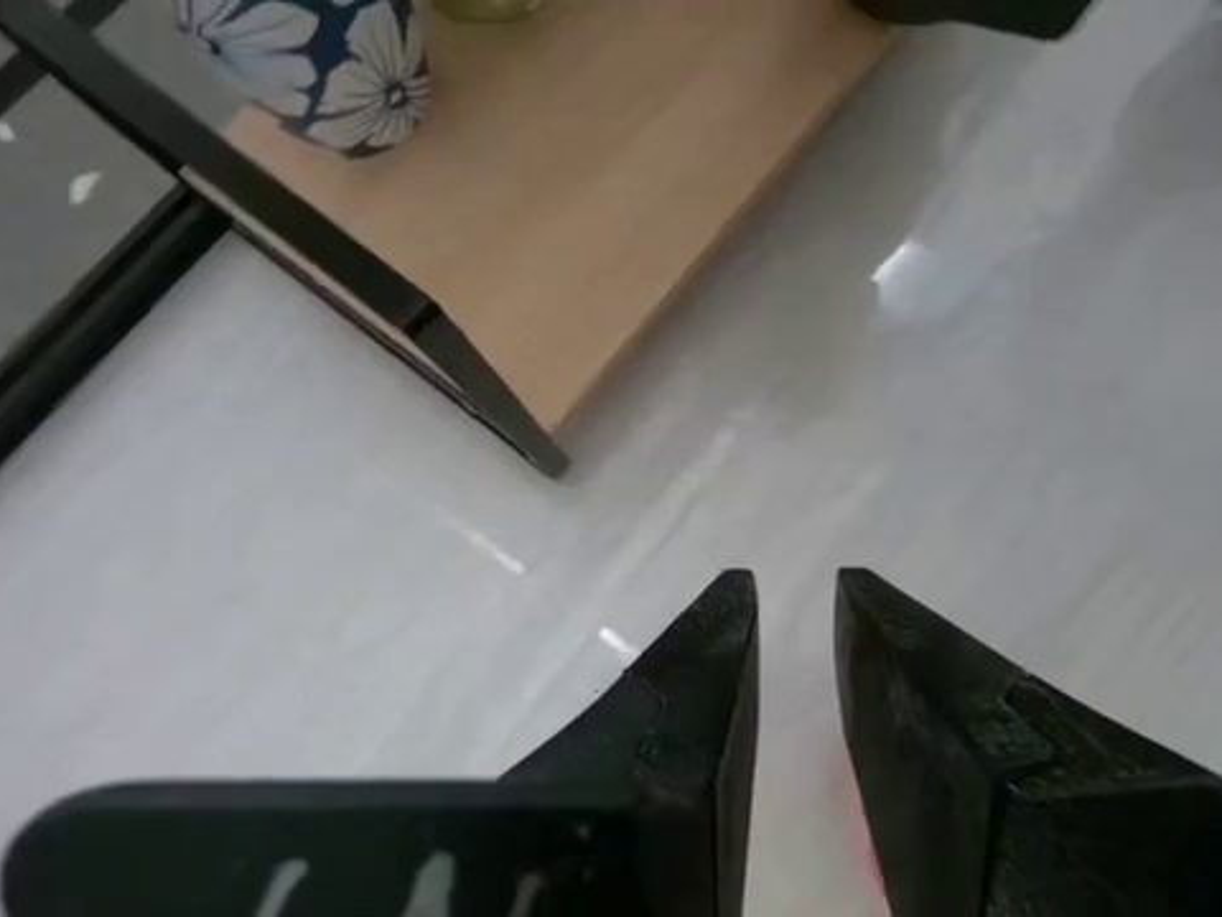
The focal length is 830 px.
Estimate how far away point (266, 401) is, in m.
0.366
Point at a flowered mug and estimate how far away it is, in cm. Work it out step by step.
Position in the image: (314, 57)
Edge pixels: (225, 78), (428, 78)
Size in pixels = 428 − 225 = 203 px
Actual size ≈ 7.4 cm
Distance = focal length × actual size ÷ size in pixels = 830 × 7.4 ÷ 203 = 30.3 cm
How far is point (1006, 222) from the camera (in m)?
0.393
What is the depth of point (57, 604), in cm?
34.5
